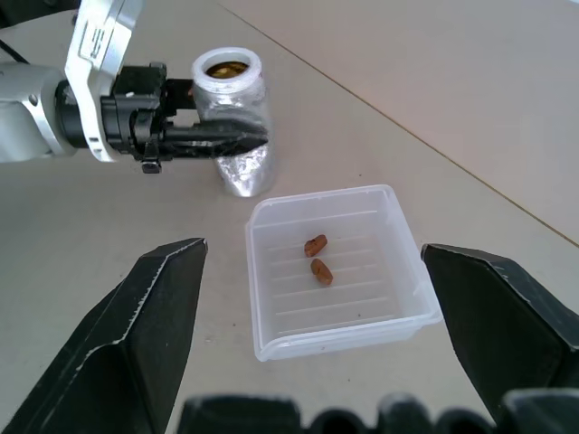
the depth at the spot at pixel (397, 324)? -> Depth: 24.1 centimetres.
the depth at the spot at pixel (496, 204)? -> Depth: 32.8 centimetres.
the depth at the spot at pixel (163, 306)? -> Depth: 7.1 centimetres.
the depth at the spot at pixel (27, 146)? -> Depth: 23.6 centimetres.
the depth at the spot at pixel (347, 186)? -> Depth: 35.2 centimetres.
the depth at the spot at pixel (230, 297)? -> Depth: 29.1 centimetres.
